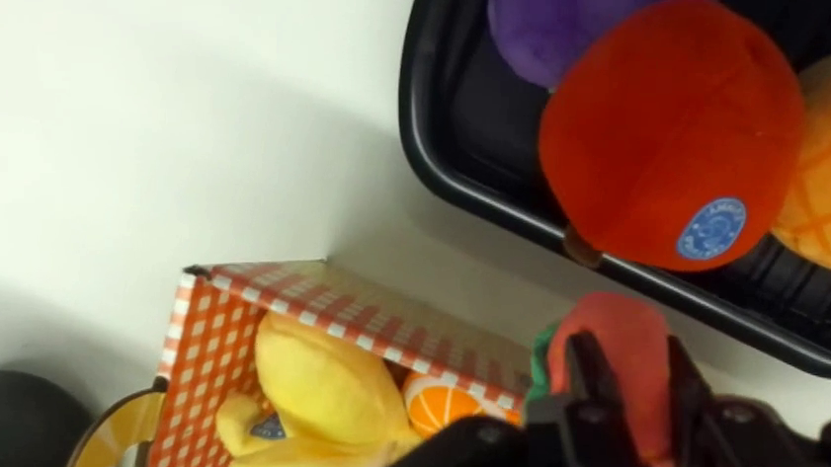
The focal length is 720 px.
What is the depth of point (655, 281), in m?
0.306
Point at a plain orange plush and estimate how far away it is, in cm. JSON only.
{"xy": [673, 116], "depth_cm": 19.3}
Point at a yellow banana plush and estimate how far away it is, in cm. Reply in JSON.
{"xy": [326, 382], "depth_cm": 28.5}
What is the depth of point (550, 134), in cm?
21.9
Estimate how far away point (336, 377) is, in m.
0.286
